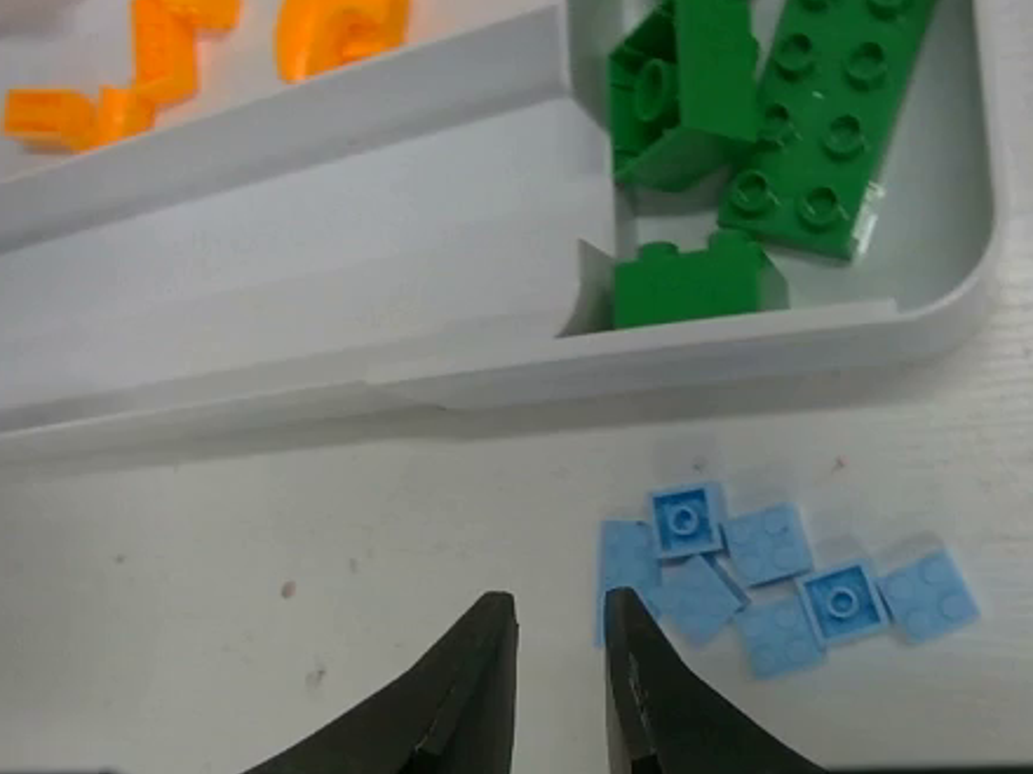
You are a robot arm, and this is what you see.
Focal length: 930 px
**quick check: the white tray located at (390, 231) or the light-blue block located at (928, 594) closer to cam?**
The light-blue block is closer.

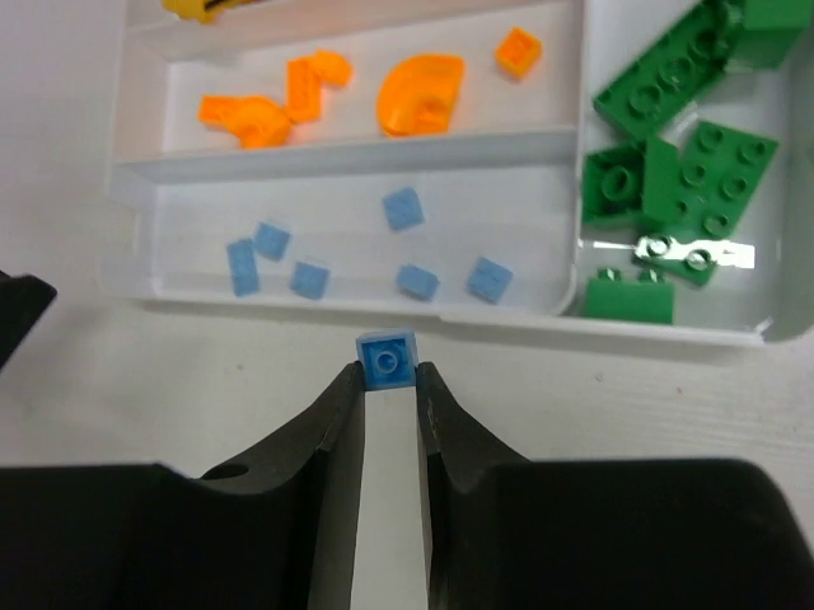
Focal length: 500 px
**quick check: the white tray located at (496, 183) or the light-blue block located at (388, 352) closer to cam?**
The light-blue block is closer.

